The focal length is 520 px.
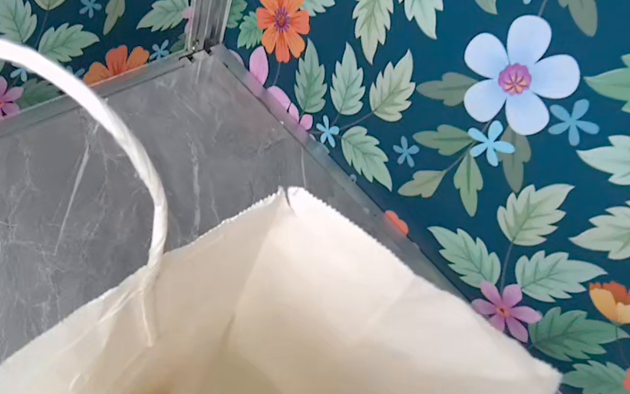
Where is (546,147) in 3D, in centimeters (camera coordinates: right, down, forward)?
(17.8, -3.4, 49.5)

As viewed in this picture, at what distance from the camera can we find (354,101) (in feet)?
1.970

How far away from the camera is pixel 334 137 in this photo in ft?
2.081

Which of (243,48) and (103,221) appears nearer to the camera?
(103,221)

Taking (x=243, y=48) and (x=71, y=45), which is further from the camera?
(x=243, y=48)

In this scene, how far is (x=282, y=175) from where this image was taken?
58.8cm

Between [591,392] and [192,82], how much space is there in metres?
0.500

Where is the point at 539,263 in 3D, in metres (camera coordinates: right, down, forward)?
(0.189, 0.059, 0.532)

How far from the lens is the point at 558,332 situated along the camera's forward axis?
540 millimetres

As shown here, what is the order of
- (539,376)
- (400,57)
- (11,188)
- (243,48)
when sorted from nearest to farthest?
1. (539,376)
2. (11,188)
3. (400,57)
4. (243,48)

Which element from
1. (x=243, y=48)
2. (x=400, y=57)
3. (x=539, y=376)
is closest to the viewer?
(x=539, y=376)

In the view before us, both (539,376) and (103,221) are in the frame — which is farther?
(103,221)

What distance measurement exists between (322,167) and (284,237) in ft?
1.336

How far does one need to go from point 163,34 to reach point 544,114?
42.6 cm

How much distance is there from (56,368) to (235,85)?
53.5cm

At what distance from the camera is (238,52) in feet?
2.273

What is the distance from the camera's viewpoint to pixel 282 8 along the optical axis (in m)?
0.618

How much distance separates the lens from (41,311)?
396 millimetres

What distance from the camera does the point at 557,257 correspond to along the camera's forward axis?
0.520 metres

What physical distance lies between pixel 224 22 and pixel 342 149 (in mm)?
226

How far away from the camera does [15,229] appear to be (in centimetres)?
43.2

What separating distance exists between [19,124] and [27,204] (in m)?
0.105

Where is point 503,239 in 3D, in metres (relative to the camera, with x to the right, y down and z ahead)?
(0.164, 0.040, 0.545)
